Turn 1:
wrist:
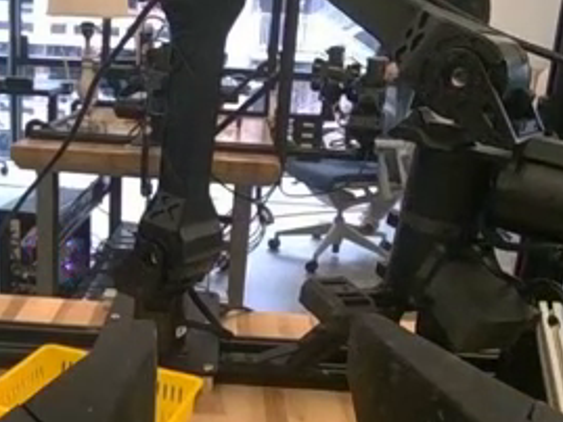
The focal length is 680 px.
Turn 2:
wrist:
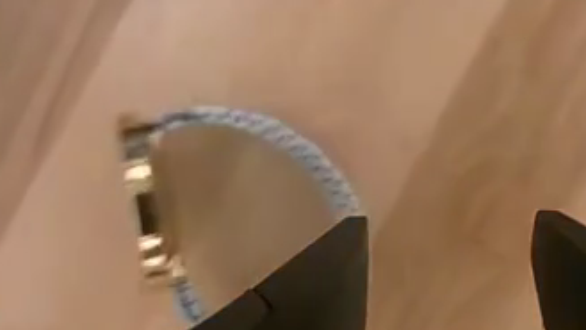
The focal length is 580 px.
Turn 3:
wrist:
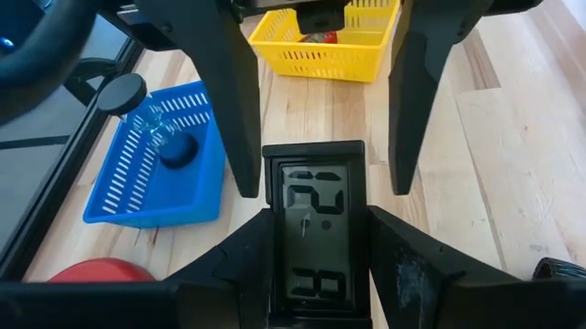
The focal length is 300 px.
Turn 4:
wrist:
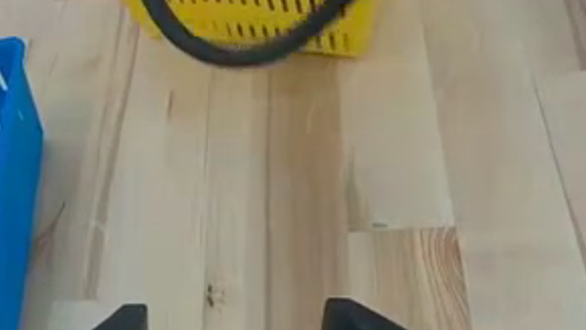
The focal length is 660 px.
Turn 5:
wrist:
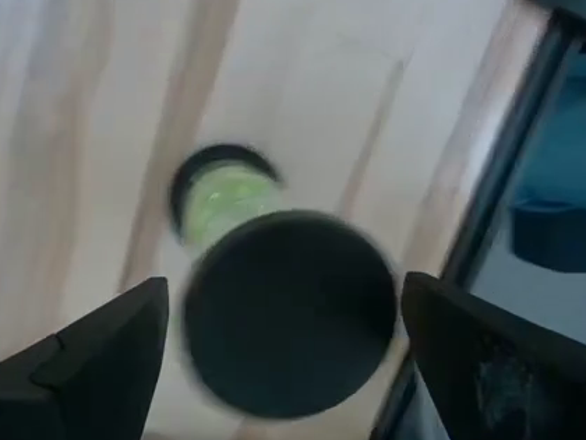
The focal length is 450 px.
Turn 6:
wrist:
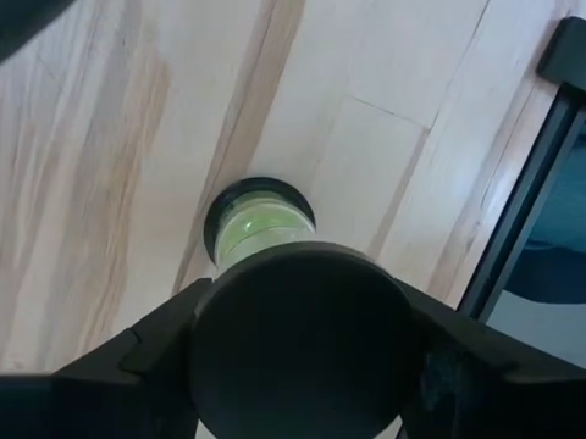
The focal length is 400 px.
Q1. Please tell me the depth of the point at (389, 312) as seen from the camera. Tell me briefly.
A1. The camera is 0.08 metres from the point at (389, 312).

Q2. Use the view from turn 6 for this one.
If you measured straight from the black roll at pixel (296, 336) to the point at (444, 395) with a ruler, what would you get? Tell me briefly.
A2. approx 0.03 metres

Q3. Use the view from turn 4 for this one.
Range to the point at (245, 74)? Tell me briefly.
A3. 0.35 metres, roughly.

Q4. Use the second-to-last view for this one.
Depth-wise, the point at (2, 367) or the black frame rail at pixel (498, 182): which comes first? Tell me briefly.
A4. The point at (2, 367) sits closer.

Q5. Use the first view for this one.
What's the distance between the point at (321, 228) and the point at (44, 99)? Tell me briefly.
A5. 2.07 metres

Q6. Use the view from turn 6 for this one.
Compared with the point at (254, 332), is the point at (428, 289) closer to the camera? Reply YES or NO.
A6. NO

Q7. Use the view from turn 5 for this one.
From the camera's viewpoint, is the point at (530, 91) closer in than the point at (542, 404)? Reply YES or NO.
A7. NO

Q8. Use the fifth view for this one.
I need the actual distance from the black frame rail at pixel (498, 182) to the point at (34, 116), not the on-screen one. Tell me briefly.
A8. Estimated: 0.20 metres.

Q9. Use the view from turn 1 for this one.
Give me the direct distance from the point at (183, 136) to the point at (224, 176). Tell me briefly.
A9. Roughly 1.32 metres in a straight line.

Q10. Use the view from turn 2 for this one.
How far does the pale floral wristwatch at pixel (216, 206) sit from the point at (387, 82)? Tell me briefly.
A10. The distance is about 0.06 metres.

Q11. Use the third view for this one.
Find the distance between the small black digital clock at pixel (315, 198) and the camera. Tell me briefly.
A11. 0.10 metres or so.

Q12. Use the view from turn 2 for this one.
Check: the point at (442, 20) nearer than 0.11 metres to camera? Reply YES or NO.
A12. NO

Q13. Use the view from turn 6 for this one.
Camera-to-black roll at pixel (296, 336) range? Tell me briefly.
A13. About 0.08 metres.

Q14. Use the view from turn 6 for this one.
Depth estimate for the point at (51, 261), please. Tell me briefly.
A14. I'd say 0.15 metres.

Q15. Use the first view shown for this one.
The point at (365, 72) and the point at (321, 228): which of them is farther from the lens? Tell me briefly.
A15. The point at (321, 228), I'd say.

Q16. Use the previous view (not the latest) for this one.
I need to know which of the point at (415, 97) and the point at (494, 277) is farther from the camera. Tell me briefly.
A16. The point at (494, 277) is further.

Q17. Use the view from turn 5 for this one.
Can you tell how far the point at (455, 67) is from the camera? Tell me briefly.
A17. Somewhere near 0.19 metres.

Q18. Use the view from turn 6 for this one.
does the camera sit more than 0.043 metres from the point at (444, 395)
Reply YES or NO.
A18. YES

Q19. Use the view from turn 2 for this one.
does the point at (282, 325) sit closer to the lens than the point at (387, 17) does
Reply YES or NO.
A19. YES

